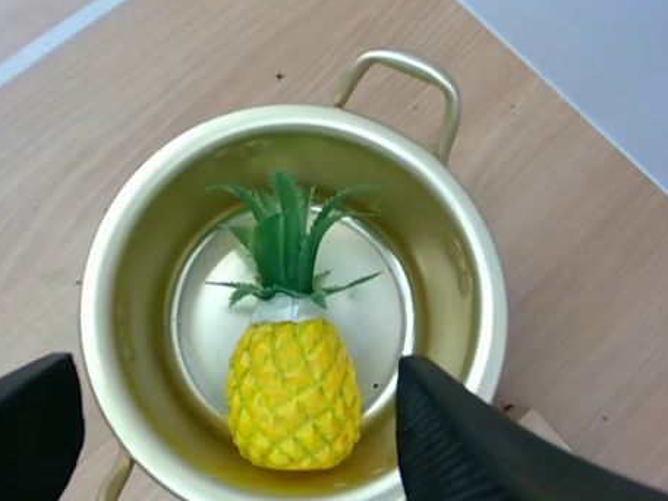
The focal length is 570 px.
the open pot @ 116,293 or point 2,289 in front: the open pot @ 116,293
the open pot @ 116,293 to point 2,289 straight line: 10 cm
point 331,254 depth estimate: 30 cm
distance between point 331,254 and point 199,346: 8 cm
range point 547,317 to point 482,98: 13 cm
